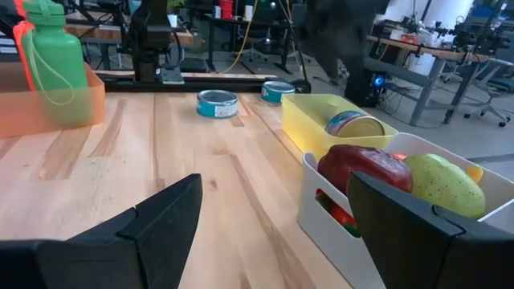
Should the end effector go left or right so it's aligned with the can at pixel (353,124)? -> Right.
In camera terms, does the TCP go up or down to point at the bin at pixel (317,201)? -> Down.
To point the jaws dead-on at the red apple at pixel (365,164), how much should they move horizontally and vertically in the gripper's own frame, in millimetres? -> Right 82 millimeters, down 38 millimeters.
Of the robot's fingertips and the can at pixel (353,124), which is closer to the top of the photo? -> The can at pixel (353,124).
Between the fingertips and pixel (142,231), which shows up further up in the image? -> The fingertips.
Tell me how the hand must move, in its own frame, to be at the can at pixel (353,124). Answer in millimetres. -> Right 134 millimeters, down 53 millimeters, forward 273 millimeters.
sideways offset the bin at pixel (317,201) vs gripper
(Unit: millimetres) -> Right 50 millimeters.
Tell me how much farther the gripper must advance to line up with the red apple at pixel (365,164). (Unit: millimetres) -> Roughly 102 millimeters.
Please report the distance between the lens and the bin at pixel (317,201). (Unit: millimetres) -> Roughly 256 millimeters.
